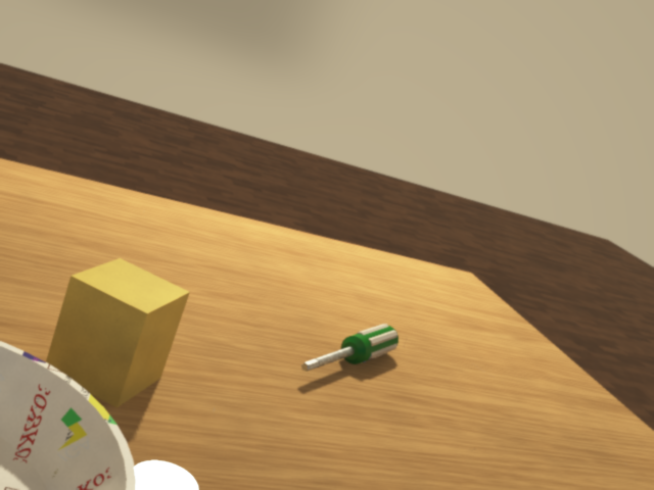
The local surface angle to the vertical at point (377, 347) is 22°.
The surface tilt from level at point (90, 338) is 90°.
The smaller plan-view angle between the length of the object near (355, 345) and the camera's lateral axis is 57°.
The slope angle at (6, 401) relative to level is 51°.
